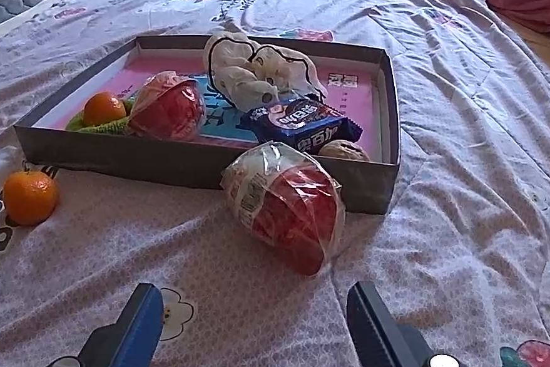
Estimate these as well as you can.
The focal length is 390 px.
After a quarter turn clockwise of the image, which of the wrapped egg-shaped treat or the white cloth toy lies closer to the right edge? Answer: the white cloth toy
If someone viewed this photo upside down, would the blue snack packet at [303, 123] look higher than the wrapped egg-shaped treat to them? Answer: no
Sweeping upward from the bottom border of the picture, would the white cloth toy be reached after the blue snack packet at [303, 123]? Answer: yes
